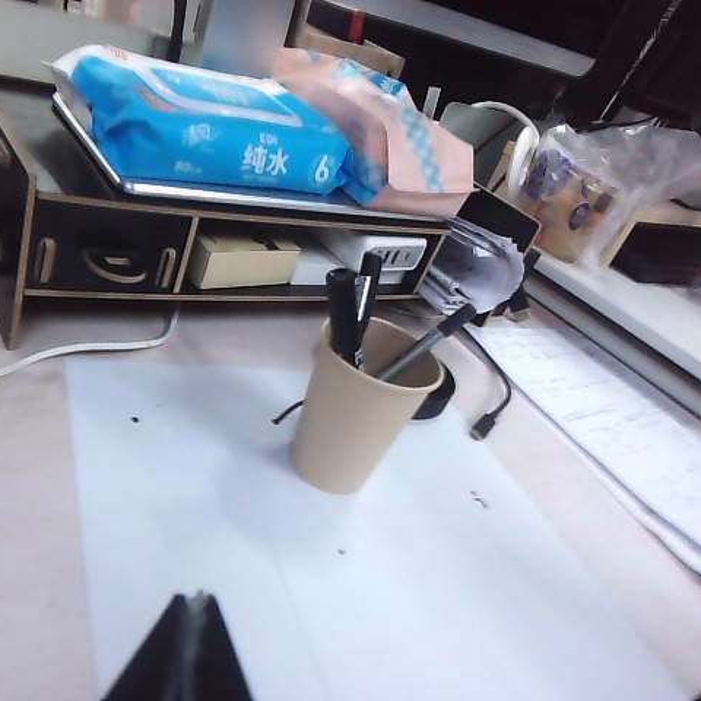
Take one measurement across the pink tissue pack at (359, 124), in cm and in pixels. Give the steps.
Actual size ≈ 21.7 cm
Edge pixels: (280, 52), (456, 212)
Size in the image = sqrt((456 - 280)^2 + (212 - 52)^2) = 238 px
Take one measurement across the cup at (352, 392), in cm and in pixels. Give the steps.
Actual size ≈ 10.8 cm
Edge pixels: (295, 466), (402, 329)
Size in the image = sqrt((402 - 295)^2 + (466 - 329)^2) = 174 px
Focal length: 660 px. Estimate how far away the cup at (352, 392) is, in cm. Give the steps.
Distance = focal length * actual size / size in the image = 660 * 10.8 / 174 = 41.0 cm
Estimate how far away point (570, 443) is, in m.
0.549
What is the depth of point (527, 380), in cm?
62.2
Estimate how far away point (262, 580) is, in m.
0.339
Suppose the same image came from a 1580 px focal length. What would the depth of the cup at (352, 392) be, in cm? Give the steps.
Distance = focal length * actual size / size in the image = 1580 * 10.8 / 174 = 98.1 cm
